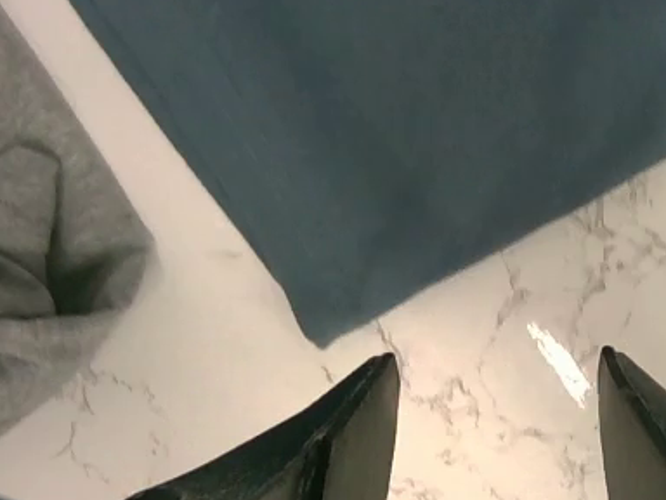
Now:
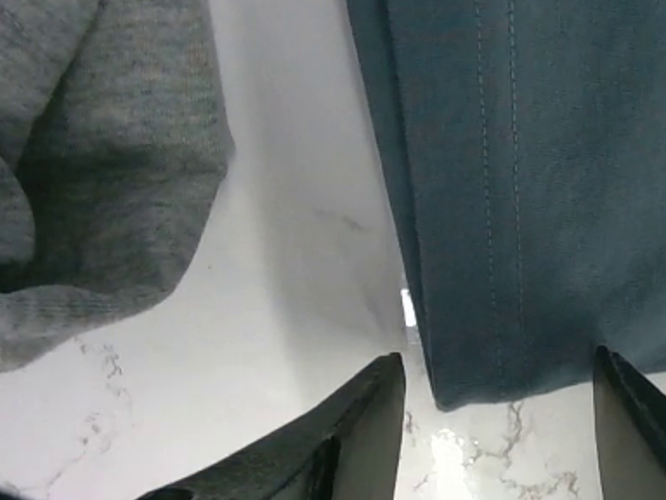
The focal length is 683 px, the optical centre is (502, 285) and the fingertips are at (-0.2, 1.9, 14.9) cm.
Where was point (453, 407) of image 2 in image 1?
[327, 344]
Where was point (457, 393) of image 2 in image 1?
[322, 331]
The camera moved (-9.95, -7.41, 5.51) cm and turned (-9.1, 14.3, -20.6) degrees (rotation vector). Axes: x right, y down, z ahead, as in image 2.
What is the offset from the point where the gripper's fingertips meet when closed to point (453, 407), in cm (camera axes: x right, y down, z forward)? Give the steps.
In image 1: (327, 344)
Lens distortion: small
Without the rotation = (327, 344) rotated by (9.1, -14.3, 20.6) degrees = (140, 132)
Shift in x = 140 - 453 = -313 px
Pixels from centre = 140 - 502 = -362 px
Depth = (focal length * move right - pixels from centre * move ahead) / shift = (683 * (-9.95) - (-362) * 5.51) / (-313) = (-6795.85 - (-1994.62)) / (-313) = -4801.23 / (-313) = 15.3 cm
Right of the camera = (x - centre x) * depth / focal length = (453 - 502) * 15.3 / 683 = -1.1 cm
Down from the camera = (y - centre y) * depth / focal length = (407 - 285) * 15.3 / 683 = 2.7 cm
Offset = (right, down, depth) - fingertips = (-1.1, 2.7, 15.3) - (-0.2, 1.9, 14.9) = (-0.9, 0.8, 0.4) cm
Would closing now pinch that exact spot? yes
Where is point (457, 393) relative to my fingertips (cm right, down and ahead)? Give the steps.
In image 1: (322, 331)
Lens distortion: small
Without the rotation = (322, 331) rotated by (9.1, -14.3, 20.6) degrees = (138, 116)
Shift in x = 138 - 457 = -319 px
Pixels from centre = 138 - 502 = -364 px
Depth = (focal length * move right - pixels from centre * move ahead) / shift = (683 * (-9.95) - (-364) * 5.51) / (-319) = (-6795.85 - (-2005.64)) / (-319) = -4790.21 / (-319) = 15.0 cm
Right of the camera = (x - centre x) * depth / focal length = (457 - 502) * 15.0 / 683 = -1.0 cm
Down from the camera = (y - centre y) * depth / focal length = (393 - 285) * 15.0 / 683 = 2.4 cm
Offset = (right, down, depth) - fingertips = (-1.0, 2.4, 15.0) - (-0.2, 1.9, 14.9) = (-0.8, 0.5, 0.1) cm
Would closing now pinch that exact spot? yes
